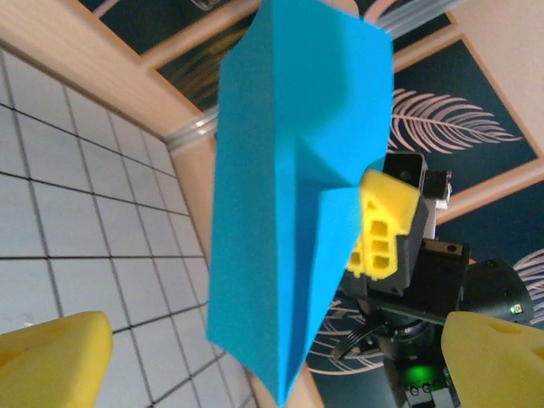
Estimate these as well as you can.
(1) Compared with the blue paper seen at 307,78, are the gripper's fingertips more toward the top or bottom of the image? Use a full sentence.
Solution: The gripper's fingertips are closer to the bottom edge than the blue paper seen at 307,78.
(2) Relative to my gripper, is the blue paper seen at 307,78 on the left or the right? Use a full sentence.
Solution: In the photo, the blue paper seen at 307,78 is found to the right of the gripper.
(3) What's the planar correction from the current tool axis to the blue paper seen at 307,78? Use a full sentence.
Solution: The sideways and vertical offset from the gripper's axis to the blue paper seen at 307,78 is 1.5 cm right and 5.6 cm up.
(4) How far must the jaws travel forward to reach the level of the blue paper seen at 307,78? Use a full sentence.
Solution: To be level with the blue paper seen at 307,78, the gripper must still advance 9.4 cm.
